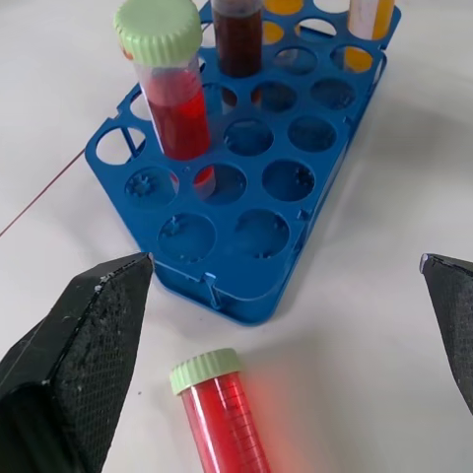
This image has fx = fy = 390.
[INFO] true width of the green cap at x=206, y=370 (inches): 0.4
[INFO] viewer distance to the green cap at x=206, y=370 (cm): 17.0
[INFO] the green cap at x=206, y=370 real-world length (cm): 3.1
